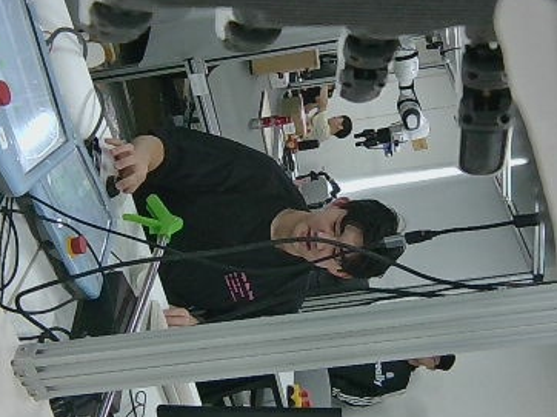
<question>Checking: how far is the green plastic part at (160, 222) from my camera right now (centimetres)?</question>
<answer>143.6 centimeters</answer>
